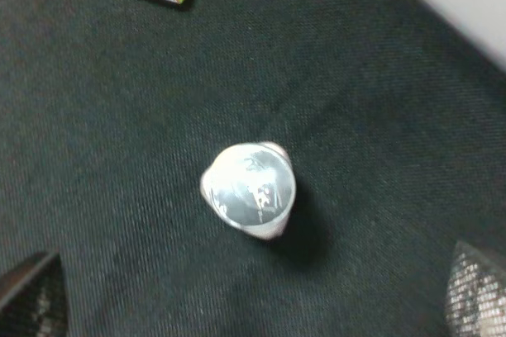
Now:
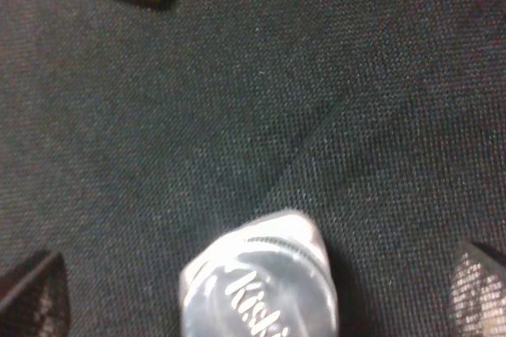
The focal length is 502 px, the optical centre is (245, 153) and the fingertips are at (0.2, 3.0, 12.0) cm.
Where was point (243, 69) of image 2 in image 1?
[239, 56]
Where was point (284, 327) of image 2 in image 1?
[266, 188]
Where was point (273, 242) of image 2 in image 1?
[265, 147]
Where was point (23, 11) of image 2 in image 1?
[82, 6]
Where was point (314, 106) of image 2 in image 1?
[287, 83]
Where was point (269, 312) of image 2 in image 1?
[259, 180]
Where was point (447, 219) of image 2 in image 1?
[373, 163]
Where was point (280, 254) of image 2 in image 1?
[266, 152]
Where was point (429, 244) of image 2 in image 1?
[361, 179]
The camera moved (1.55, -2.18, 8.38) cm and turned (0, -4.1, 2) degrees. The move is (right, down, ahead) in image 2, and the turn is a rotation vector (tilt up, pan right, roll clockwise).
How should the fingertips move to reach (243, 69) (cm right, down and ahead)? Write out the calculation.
Match in image 1: (239, 56)
Lens distortion: small
Corrected for the turn = (239, 56) rotated by (0, 4.1, -2) degrees = (272, 55)
Disparity in x = 272 - 243 = 29 px
Pixels from centre = 272 - 245 = 27 px
Depth = (focal length * move right - pixels from centre * move ahead) / disparity = (502 * 1.55 - 27 * 8.38) / 29 = (778.1 - 226.26) / 29 = 551.84 / 29 = 19.0 cm
Right of the camera = (x - centre x) * depth / focal length = (243 - 245) * 19.0 / 502 = -0.1 cm
Down from the camera = (y - centre y) * depth / focal length = (69 - 153) * 19.0 / 502 = -3.2 cm
Offset = (right, down, depth) - fingertips = (-0.1, -3.2, 19.0) - (0.2, 3.0, 12.0) = (-0.3, -6.2, 7.0) cm
If I closed now, would that point be between the fingertips? no
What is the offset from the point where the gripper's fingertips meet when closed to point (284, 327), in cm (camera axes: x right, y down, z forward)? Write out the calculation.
Match in image 1: (266, 188)
Lens distortion: small
Corrected for the turn = (266, 188) rotated by (0, 4.1, -2) degrees = (303, 187)
Disparity in y = 187 - 327 = -140 px
Pixels from centre = 187 - 153 = 34 px
Depth = (focal length * move down - pixels from centre * move ahead) / disparity = (502 * (-2.18) - 34 * 8.38) / (-140) = (-1094.36 - 284.92) / (-140) = -1379.28 / (-140) = 9.9 cm
Right of the camera = (x - centre x) * depth / focal length = (284 - 245) * 9.9 / 502 = 0.8 cm
Down from the camera = (y - centre y) * depth / focal length = (327 - 153) * 9.9 / 502 = 3.4 cm
Offset = (right, down, depth) - fingertips = (0.8, 3.4, 9.9) - (0.2, 3.0, 12.0) = (0.6, 0.4, -2.1) cm
If I closed now, would that point be between the fingertips? yes
